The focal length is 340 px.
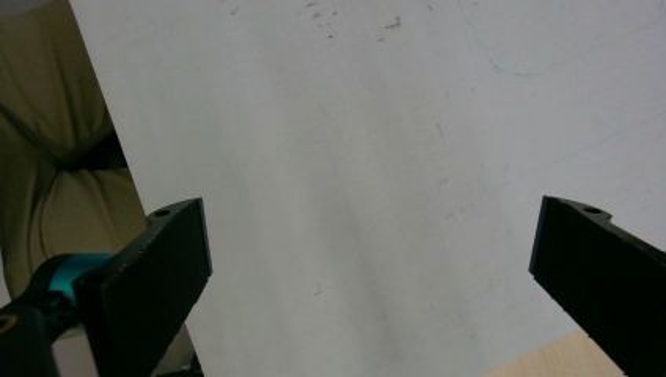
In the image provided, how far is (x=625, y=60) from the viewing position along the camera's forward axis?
11.10 inches

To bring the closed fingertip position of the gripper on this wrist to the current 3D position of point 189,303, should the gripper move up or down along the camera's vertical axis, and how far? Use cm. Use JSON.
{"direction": "down", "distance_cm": 2.3}

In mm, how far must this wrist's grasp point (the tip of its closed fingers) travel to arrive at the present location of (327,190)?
153

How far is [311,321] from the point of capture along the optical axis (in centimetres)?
25.4

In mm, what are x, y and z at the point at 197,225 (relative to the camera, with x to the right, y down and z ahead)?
(-38, 10, 95)

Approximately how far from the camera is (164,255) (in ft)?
0.253

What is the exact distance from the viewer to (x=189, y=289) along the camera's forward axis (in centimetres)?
8.8

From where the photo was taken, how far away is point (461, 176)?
0.881ft

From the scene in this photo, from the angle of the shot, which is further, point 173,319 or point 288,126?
point 288,126

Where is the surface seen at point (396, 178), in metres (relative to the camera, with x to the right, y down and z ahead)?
(0.050, -0.008, 0.268)

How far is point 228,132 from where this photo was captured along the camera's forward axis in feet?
0.882

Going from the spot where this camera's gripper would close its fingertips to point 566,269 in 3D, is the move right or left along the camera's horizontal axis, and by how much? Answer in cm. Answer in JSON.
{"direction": "right", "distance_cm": 5.0}

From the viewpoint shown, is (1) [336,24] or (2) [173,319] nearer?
(2) [173,319]

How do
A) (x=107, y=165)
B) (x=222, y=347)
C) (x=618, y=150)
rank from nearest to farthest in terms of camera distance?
(x=222, y=347) → (x=618, y=150) → (x=107, y=165)

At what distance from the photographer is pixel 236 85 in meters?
0.273

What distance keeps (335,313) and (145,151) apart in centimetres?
19.3

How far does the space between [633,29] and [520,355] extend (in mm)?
284

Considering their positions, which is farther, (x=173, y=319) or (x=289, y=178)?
(x=289, y=178)

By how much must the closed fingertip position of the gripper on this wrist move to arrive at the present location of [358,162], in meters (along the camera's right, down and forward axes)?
(0.012, -0.026, 0.156)

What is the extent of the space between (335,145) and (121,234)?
273 millimetres

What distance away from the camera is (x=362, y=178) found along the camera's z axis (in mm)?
267

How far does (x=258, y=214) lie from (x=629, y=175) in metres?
0.296

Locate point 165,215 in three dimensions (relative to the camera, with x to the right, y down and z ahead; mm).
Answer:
(-41, 7, 85)

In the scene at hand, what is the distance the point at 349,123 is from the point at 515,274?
0.174 metres

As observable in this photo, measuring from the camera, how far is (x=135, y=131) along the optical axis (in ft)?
0.879

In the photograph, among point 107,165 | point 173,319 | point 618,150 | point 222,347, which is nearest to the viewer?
point 173,319

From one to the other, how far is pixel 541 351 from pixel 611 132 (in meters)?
0.183
